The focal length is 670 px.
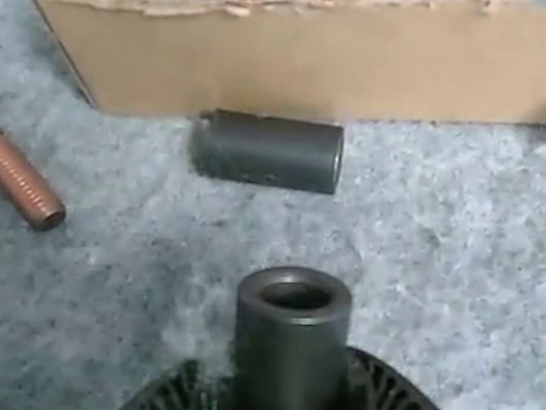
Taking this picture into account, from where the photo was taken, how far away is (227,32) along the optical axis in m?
0.153

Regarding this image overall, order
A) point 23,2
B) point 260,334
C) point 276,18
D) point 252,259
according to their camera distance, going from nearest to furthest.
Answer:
point 260,334, point 276,18, point 252,259, point 23,2

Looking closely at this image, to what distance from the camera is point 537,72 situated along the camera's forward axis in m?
0.160

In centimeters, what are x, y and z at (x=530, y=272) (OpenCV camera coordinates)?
(6.3, 1.7, 16.2)

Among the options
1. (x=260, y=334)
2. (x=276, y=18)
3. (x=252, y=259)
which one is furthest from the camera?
(x=252, y=259)

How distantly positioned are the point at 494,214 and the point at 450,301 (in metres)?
0.027

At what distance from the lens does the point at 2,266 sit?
172 mm

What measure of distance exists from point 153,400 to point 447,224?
0.302 ft

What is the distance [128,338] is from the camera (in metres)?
0.161

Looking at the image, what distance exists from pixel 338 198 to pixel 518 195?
4.7cm

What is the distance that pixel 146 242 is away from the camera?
6.78 inches

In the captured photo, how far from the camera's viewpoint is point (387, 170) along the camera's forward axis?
0.178m

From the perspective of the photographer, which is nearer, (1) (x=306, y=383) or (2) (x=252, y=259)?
(1) (x=306, y=383)

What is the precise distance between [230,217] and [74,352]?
1.94 inches

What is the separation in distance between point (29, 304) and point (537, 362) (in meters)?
0.121

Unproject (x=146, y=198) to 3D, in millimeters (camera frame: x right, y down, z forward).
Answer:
(-33, -1, 178)

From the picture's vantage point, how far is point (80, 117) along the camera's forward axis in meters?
0.191

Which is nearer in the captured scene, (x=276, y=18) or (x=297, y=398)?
(x=297, y=398)

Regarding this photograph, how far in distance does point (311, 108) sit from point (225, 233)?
41 millimetres

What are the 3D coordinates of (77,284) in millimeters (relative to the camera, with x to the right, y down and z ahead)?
(-48, 20, 168)

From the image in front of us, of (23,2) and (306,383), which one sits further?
(23,2)

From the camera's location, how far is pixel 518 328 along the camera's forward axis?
15.6cm

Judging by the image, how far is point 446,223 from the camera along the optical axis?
0.170 m
